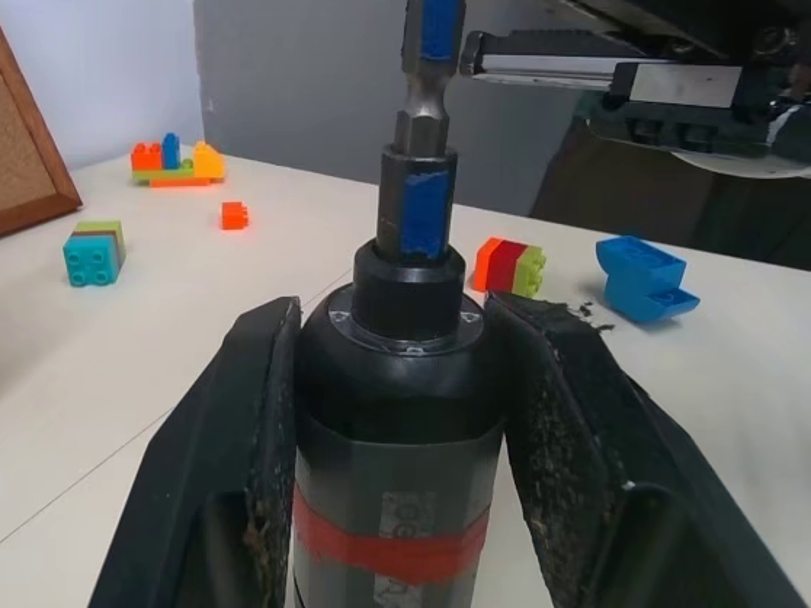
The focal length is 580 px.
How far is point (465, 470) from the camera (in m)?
0.08
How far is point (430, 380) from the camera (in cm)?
7.8
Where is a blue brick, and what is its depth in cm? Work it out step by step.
Pixel: (92, 262)
Opposite edges: (90, 236), (93, 284)
Size in pixels = √((93 − 90)² + (284 − 236)²) = 48 px
Physical size ≈ 3.5 cm
Depth = focal length × physical size ÷ size in pixels = 580 × 3.5 ÷ 48 = 42.3 cm
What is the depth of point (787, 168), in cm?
9.3
